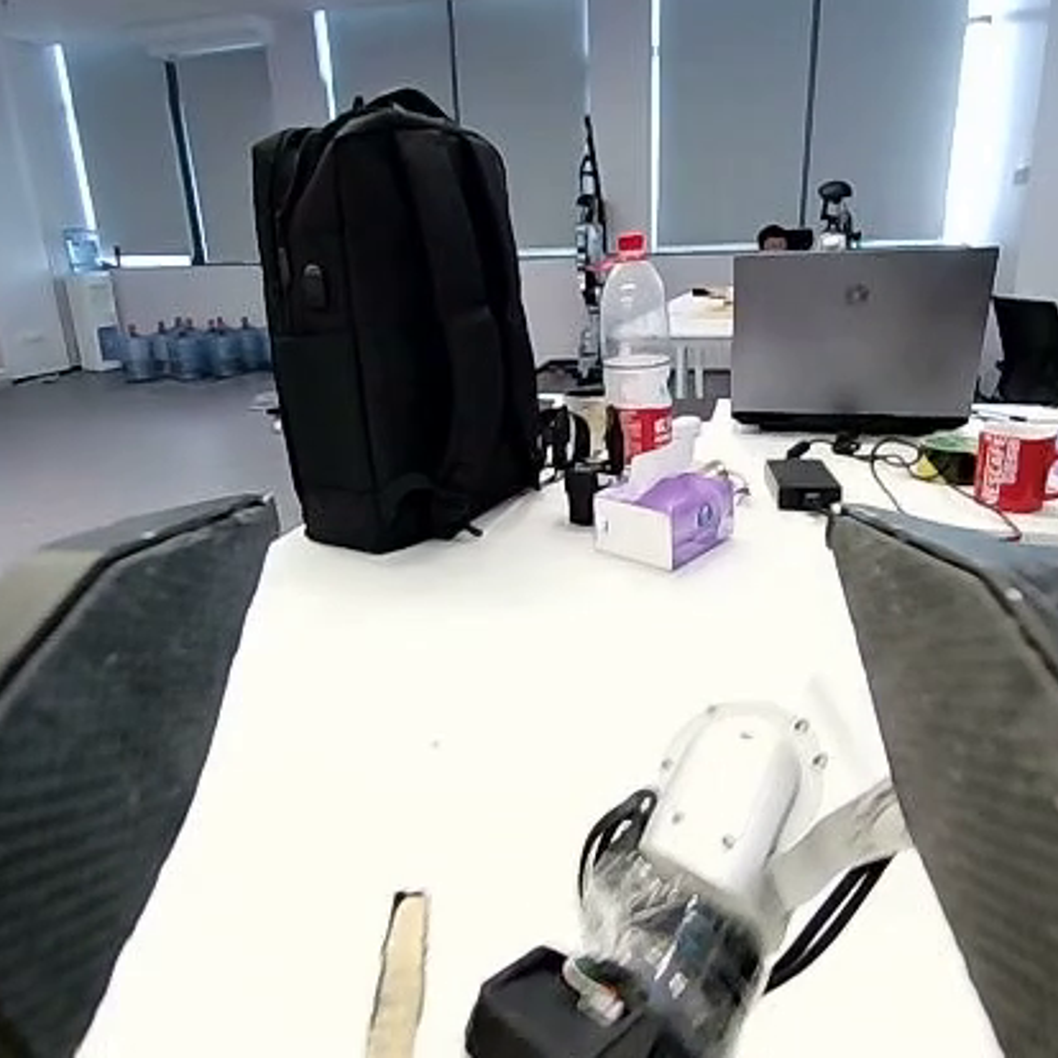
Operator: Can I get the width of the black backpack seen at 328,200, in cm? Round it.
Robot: About 25 cm.
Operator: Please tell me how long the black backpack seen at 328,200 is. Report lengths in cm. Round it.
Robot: About 40 cm.
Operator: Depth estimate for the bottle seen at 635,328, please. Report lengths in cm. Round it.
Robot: About 87 cm.
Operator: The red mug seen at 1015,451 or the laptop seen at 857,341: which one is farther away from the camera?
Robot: The laptop.
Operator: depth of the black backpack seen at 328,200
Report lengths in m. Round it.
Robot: About 0.67 m.
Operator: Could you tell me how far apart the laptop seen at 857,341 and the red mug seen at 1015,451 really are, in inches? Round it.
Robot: About 12 in.
